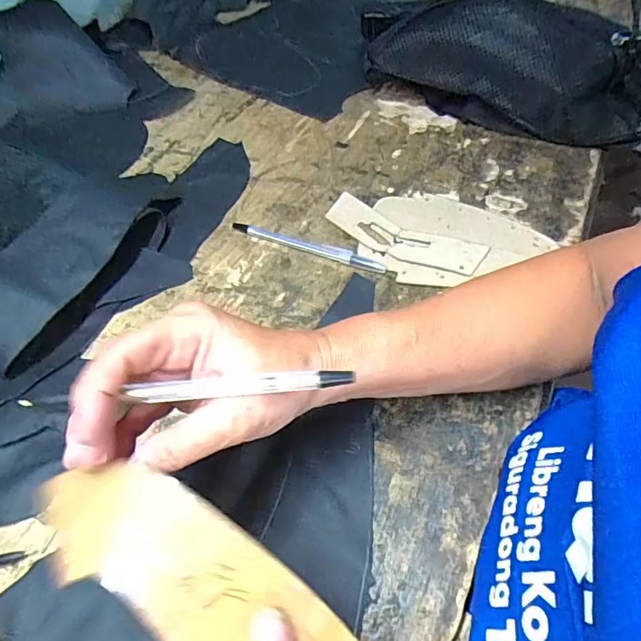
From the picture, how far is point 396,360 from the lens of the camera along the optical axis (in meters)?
0.266

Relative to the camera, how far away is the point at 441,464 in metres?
0.324

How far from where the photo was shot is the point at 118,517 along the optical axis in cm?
21.2

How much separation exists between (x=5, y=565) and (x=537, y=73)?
1.904 feet

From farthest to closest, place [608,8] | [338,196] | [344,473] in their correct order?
[608,8], [338,196], [344,473]

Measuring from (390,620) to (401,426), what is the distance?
4.53 inches

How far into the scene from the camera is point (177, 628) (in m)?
0.198

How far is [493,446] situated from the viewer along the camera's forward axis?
329 mm

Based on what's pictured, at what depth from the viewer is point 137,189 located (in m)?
0.456

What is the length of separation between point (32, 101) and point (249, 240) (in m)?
0.284

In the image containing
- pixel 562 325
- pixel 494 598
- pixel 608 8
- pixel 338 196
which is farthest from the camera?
pixel 608 8

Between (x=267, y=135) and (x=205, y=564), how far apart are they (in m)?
0.442

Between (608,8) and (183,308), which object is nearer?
(183,308)

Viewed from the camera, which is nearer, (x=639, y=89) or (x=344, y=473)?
(x=344, y=473)

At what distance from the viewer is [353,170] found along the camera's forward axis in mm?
496

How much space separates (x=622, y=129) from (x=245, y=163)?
37.4 cm

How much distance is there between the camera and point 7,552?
305 millimetres

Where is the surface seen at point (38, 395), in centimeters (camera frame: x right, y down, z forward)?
(-20.2, 5.4, 35.8)

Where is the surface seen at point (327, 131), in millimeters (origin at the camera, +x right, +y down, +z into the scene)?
(8, -202, 535)

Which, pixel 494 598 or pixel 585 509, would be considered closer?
pixel 585 509

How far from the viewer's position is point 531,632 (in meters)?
0.226

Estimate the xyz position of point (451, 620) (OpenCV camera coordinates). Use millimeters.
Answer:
(72, 165, 275)

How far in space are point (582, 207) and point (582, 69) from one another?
0.134 m
